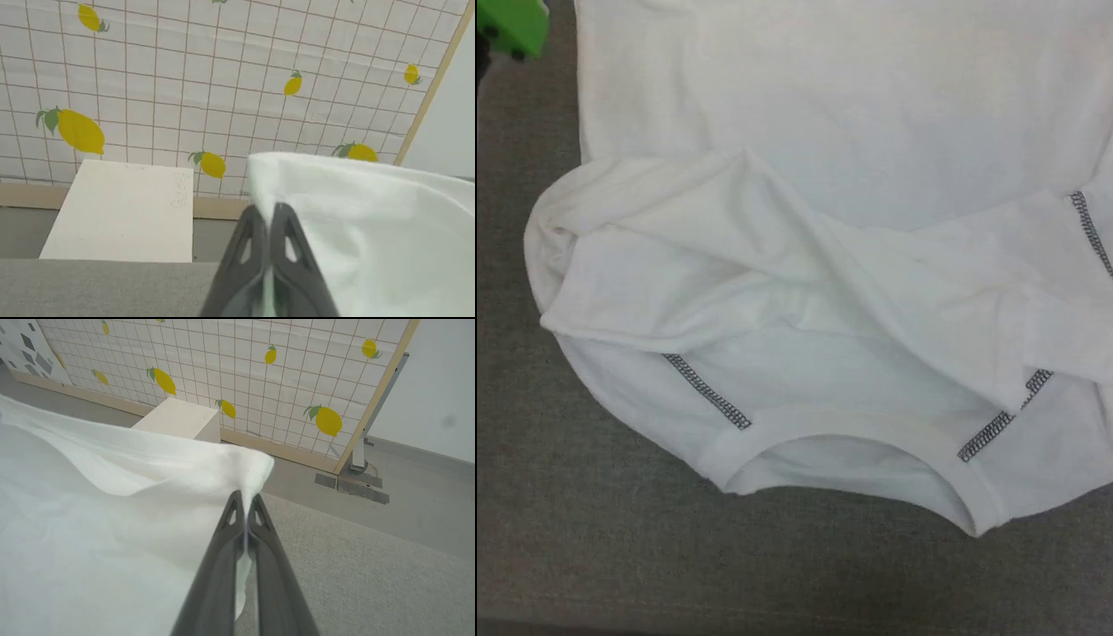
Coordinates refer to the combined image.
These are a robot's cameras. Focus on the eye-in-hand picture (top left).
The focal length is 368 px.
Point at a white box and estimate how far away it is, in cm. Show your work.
Position in the image: (121, 212)
Edge pixels: (60, 209), (192, 213)
Apparent span = √((192 − 60)² + (213 − 209)²) = 132 px
Physical span ≈ 22.6 cm
Depth = focal length × physical span ÷ apparent span = 368 × 22.6 ÷ 132 = 63.0 cm
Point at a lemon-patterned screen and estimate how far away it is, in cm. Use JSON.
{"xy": [117, 46], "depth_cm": 62.8}
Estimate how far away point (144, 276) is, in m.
0.283
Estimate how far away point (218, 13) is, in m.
0.620
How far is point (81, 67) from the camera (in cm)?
63.9
